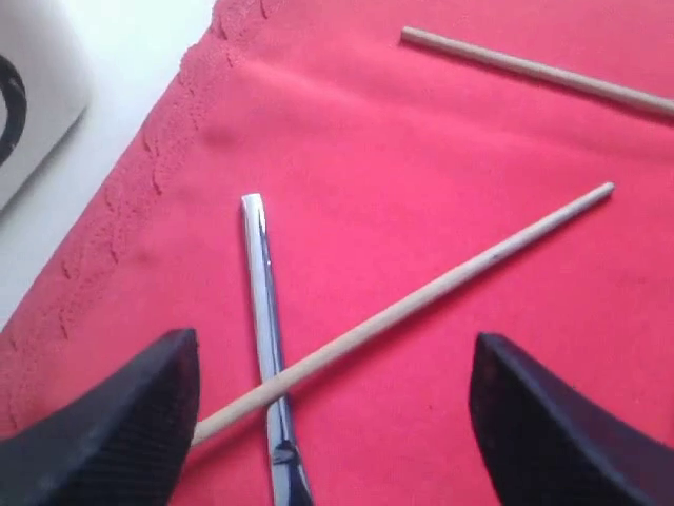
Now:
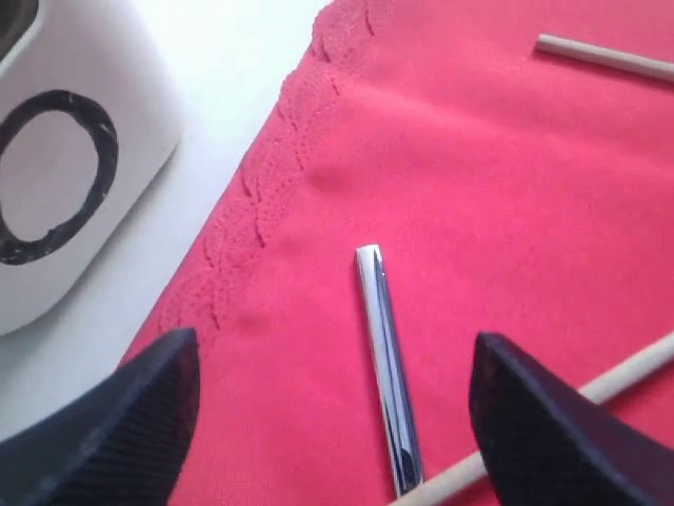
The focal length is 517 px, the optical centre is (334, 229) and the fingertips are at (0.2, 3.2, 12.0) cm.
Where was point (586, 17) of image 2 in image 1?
[443, 14]
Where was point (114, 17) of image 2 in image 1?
out of view
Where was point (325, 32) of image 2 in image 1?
[224, 13]
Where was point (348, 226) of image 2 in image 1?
[235, 177]
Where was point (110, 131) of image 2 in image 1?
[19, 86]
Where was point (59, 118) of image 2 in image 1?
out of view
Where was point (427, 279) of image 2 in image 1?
[300, 221]
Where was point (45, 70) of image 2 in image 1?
out of view
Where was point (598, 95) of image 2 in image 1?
[446, 76]
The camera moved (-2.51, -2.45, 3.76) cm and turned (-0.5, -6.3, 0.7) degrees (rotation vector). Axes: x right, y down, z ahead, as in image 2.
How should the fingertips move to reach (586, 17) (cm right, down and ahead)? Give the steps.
Same point in image 1: (443, 14)
Lens distortion: small
With the camera's turn undone = (443, 14) rotated by (0.5, 6.3, -0.7) degrees = (502, 0)
Parallax in x = 502 − 586 = -84 px
Pixels from centre = 502 − 334 = 168 px
Depth = (focal length × move right − pixels from centre × move ahead) / parallax = (517 × (-2.51) − 168 × 3.76) / (-84) = (-1297.67 − 631.68) / (-84) = -1929.35 / (-84) = 23.0 cm
Right of the camera ≈ 11.0 cm
Down from the camera ≈ -9.3 cm
Offset = (right, down, depth) − fingertips = (11.0, -9.3, 23.0) − (0.2, 3.2, 12.0) = (10.8, -12.5, 11.0) cm
Between the fingers? no
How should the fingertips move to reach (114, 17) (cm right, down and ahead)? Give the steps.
Same point in image 1: out of view, so can't triangulate
Estimated depth ≈ 18.3 cm
Right of the camera = (x − centre x) × depth / focal length = (114 − 334) × 18.3 / 517 = -7.8 cm
Down from the camera = (y − centre y) × depth / focal length = (17 − 229) × 18.3 / 517 = -7.5 cm
Offset = (right, down, depth) − fingertips = (-7.8, -7.5, 18.3) − (0.2, 3.2, 12.0) = (-8.0, -10.7, 6.3) cm
Between the fingers? no
